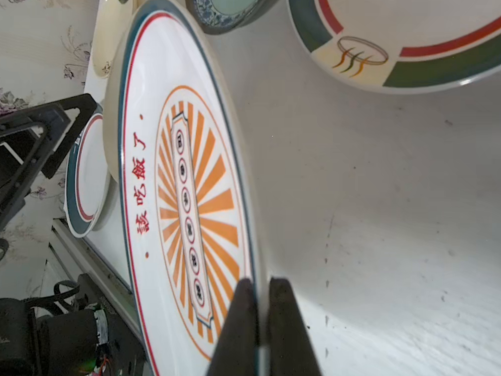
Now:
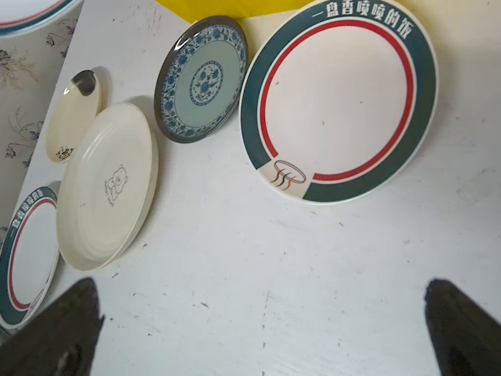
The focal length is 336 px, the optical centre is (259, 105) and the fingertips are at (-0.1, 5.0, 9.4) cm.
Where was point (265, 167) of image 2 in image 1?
[323, 48]
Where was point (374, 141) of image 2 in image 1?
out of view
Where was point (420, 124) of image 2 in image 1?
out of view
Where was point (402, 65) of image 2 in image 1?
out of view
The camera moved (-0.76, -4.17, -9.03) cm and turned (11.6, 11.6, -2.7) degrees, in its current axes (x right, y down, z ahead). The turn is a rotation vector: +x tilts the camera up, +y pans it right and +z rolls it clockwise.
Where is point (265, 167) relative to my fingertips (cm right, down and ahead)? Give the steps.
Match in image 1: (323, 48)
Lens distortion: small, but non-square pixels can throw off triangulation
Depth ≈ 30.2 cm
Right of the camera ≈ 0.5 cm
Down from the camera ≈ 5.2 cm
Offset = (right, down, depth) - fingertips = (0.5, 5.2, 30.2) - (-0.1, 5.0, 9.4) = (0.6, 0.2, 20.8) cm
Between the fingers? no
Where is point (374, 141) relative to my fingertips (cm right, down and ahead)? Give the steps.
Match in image 1: out of view, so can't triangulate
Depth ≈ 26.3 cm
Right of the camera ≈ 9.0 cm
Down from the camera ≈ 2.6 cm
Offset = (right, down, depth) - fingertips = (9.0, 2.6, 26.3) - (-0.1, 5.0, 9.4) = (9.1, -2.4, 16.9) cm
Between the fingers? no
